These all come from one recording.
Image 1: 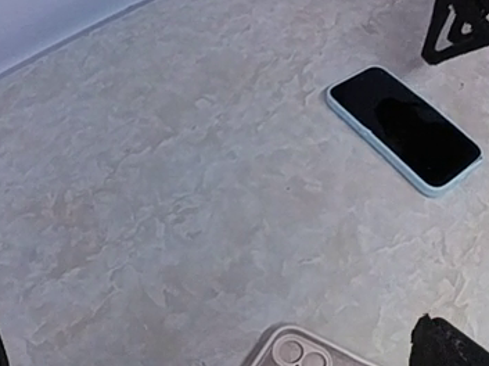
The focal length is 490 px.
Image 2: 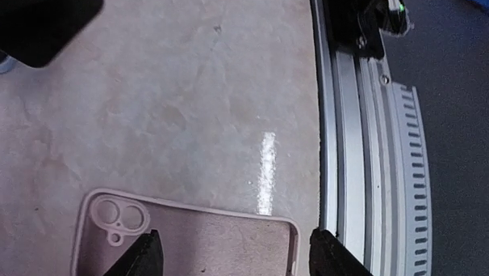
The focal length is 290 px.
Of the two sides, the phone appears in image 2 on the left.
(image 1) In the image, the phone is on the right.
